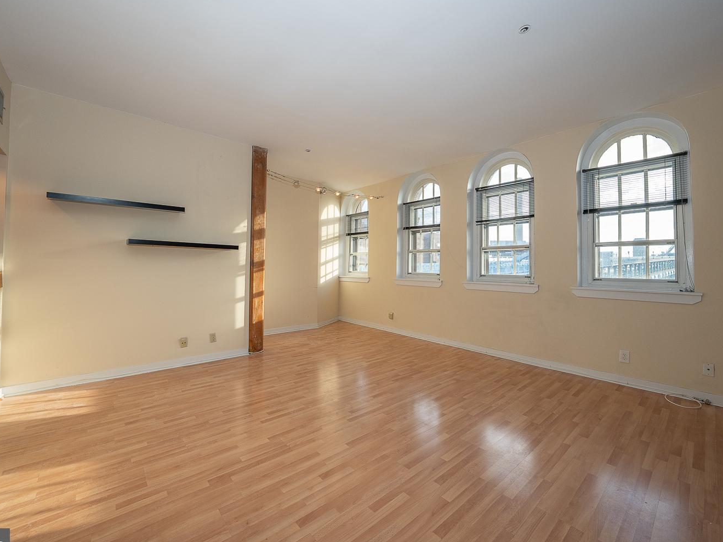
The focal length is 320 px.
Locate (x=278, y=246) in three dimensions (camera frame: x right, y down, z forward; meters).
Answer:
(-1.55, -0.46, 5.95)

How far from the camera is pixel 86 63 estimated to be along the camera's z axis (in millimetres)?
2663

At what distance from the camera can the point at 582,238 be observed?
3944 millimetres

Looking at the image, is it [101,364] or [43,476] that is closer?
[43,476]

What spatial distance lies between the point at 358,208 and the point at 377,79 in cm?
435

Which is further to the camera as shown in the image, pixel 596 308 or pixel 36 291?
pixel 596 308

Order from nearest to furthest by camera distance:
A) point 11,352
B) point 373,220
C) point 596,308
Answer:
point 11,352 → point 596,308 → point 373,220

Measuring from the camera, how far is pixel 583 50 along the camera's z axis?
2483 millimetres

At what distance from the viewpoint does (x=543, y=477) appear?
6.49 feet

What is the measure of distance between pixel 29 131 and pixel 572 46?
490 centimetres

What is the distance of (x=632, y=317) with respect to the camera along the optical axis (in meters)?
3.50

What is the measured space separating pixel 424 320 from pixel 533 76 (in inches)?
149

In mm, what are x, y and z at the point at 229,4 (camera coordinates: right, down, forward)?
(-866, -1756, 2050)

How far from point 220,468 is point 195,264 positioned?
9.01 ft

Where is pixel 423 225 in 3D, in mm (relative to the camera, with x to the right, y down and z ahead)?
(1115, -832, 5788)

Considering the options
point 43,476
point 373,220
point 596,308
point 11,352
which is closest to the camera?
point 43,476

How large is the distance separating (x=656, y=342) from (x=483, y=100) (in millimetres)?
3060

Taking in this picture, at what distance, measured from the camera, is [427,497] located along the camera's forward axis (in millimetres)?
1778

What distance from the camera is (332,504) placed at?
1718mm

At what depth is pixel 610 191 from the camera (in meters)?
3.78

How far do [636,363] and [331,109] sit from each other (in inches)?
167

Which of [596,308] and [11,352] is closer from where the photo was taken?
[11,352]

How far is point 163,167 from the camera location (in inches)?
150
